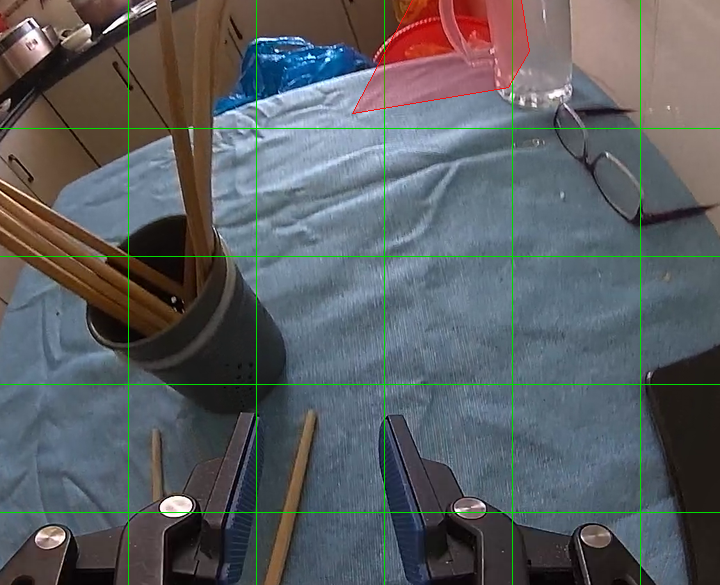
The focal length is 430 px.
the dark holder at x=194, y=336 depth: 182 millimetres
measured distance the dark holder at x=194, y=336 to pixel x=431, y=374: 129 millimetres
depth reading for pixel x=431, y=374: 235 millimetres
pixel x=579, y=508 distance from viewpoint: 173 millimetres
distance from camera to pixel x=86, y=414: 270 millimetres
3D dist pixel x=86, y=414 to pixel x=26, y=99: 1405 millimetres
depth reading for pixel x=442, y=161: 331 millimetres
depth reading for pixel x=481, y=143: 333 millimetres
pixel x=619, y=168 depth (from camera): 279 millimetres
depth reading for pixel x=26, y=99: 1015 millimetres
